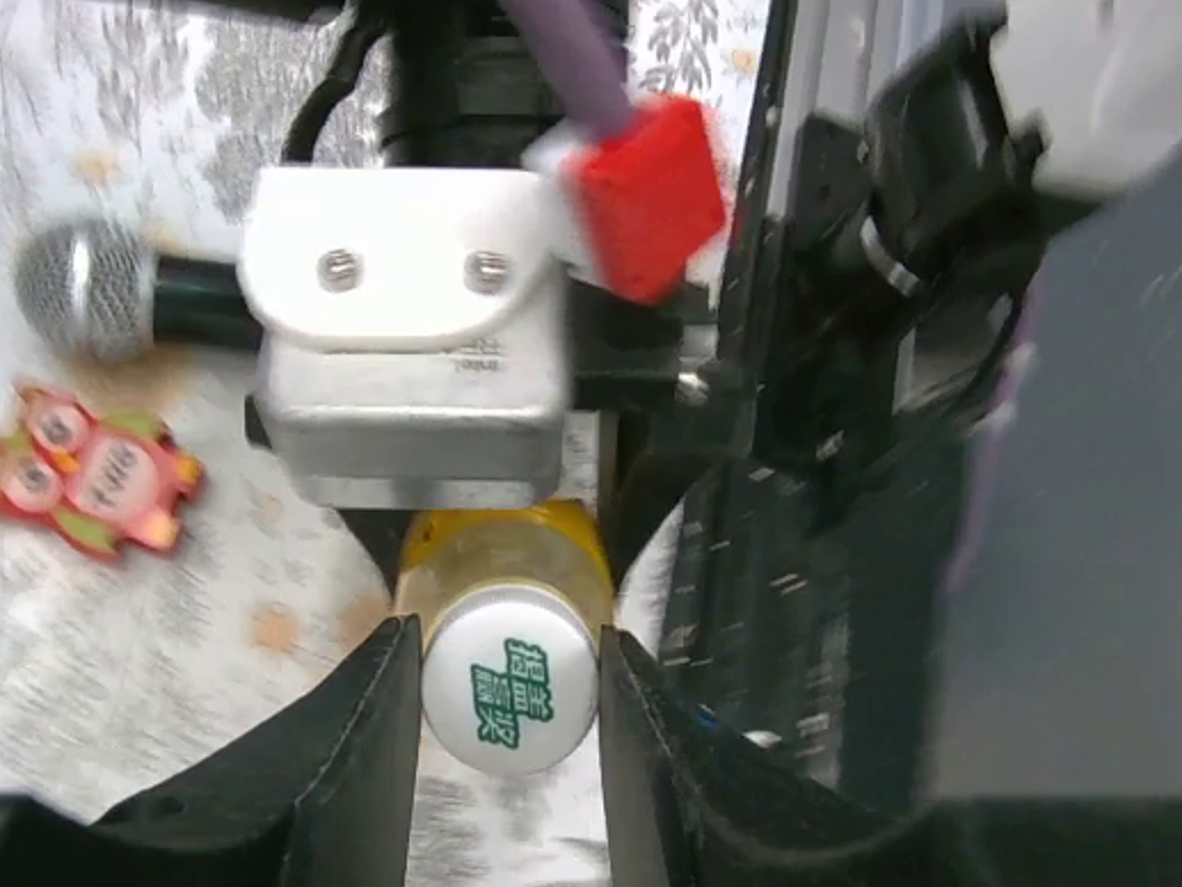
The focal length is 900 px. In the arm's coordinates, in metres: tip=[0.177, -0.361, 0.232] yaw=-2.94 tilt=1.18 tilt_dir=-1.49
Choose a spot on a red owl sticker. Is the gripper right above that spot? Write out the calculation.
Red owl sticker: at (85, 472)
Spot straight below the gripper: (511, 644)
Gap right in the image ≈ -0.105 m
Gap up in the image ≈ 0.086 m
Image right, in the arm's axes = (cos(yaw), sin(yaw)) = (cos(-2.94), sin(-2.94)) = (-0.980, -0.200)
Image up, in the arm's axes = (-sin(yaw), cos(yaw)) = (0.200, -0.980)
Move = gap right × image right + gap up × image up = -0.105 × (-0.980, -0.200) + 0.086 × (0.200, -0.980) = (0.120, -0.063) m
Goal = tip + move = (0.177, -0.361) + (0.120, -0.063) = (0.297, -0.424) m
Distance to move = √(0.120² + (-0.063)²) = 0.136 m
Lined up (within 0.02 m)? 0.136 ≥ 0.02, so no
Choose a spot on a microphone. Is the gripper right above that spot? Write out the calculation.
Microphone: at (115, 293)
Spot straight below the gripper: (511, 644)
Gap right in the image ≈ -0.099 m
Gap up in the image ≈ 0.143 m
Image right, in the arm's axes = (cos(yaw), sin(yaw)) = (cos(-2.94), sin(-2.94)) = (-0.980, -0.200)
Image up, in the arm's axes = (-sin(yaw), cos(yaw)) = (0.200, -0.980)
Move = gap right × image right + gap up × image up = -0.099 × (-0.980, -0.200) + 0.143 × (0.200, -0.980) = (0.126, -0.120) m
Goal = tip + move = (0.177, -0.361) + (0.126, -0.120) = (0.303, -0.481) m
Distance to move = √(0.126² + (-0.120)²) = 0.174 m
Lined up (within 0.02 m)? 0.174 ≥ 0.02, so no
